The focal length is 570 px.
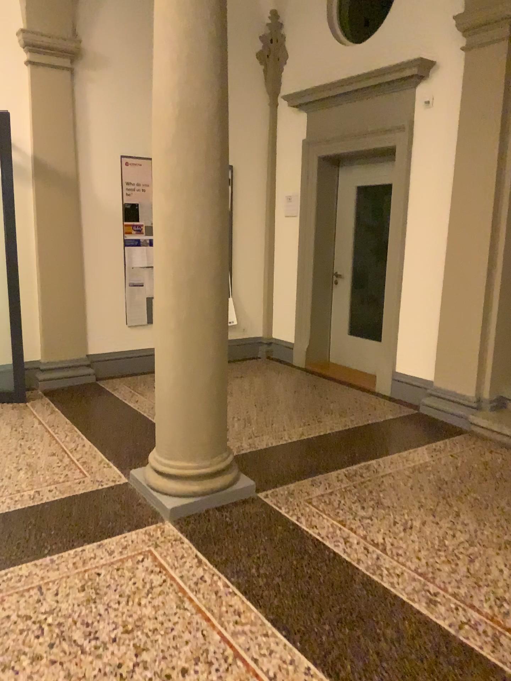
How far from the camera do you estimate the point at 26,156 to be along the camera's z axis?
14.9ft

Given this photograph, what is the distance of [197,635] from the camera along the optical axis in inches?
80.2

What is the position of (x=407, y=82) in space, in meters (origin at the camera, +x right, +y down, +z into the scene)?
(1.24, -2.04, 4.60)

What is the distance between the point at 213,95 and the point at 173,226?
667 mm

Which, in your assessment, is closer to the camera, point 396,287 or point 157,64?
point 157,64

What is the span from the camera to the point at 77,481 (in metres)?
3.20

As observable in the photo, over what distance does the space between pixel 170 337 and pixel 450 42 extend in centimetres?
322

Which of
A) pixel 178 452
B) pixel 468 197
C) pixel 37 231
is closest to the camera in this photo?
pixel 178 452

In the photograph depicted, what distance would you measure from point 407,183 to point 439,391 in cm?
172

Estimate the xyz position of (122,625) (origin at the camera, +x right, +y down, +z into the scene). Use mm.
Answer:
(-484, 1073, 2078)

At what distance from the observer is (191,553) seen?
99.6 inches

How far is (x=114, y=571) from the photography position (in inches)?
93.7

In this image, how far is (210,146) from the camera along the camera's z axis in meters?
2.78

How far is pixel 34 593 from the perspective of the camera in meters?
2.24

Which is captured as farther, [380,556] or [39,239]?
[39,239]

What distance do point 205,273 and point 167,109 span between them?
794 millimetres

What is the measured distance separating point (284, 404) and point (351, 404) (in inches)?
22.5

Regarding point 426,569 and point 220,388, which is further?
point 220,388

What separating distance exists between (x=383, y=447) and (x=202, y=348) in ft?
5.26

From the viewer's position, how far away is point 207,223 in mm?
2826

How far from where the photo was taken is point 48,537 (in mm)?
2641

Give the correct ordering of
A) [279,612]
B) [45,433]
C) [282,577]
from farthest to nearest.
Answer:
[45,433] → [282,577] → [279,612]

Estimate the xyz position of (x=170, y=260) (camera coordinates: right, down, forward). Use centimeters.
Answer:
(-42, -36, 281)
